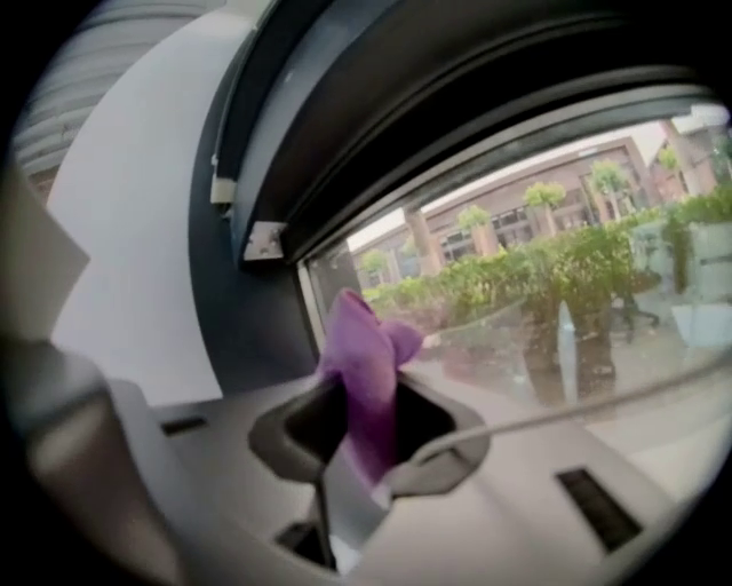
- estimated 3D distance, the point at (275, 292) to the point at (257, 255): 42 mm
- distance camera to the point at (264, 385): 146 mm
- range to the point at (257, 255): 147 mm
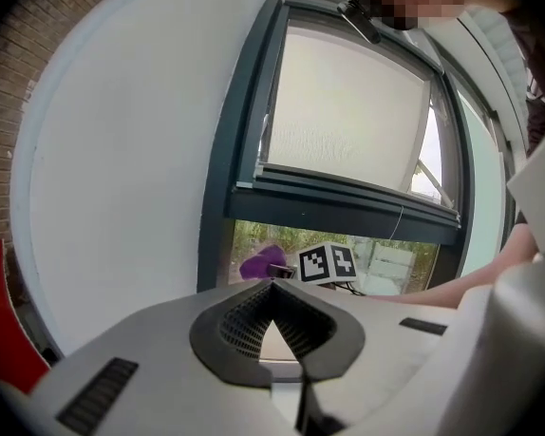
- estimated 3D distance, the point at (248, 135) to the point at (233, 165): 71 mm
- distance camera to the point at (248, 135): 252 mm
- range to the point at (247, 180): 260 mm
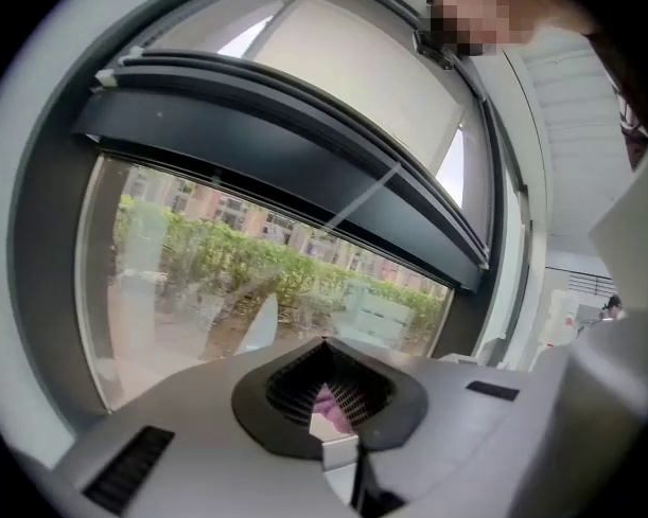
- estimated 3D distance, the point at (204, 153) to the point at (301, 155): 86 mm
- distance camera to the point at (296, 209): 192 mm
- range to the point at (358, 402): 69 mm
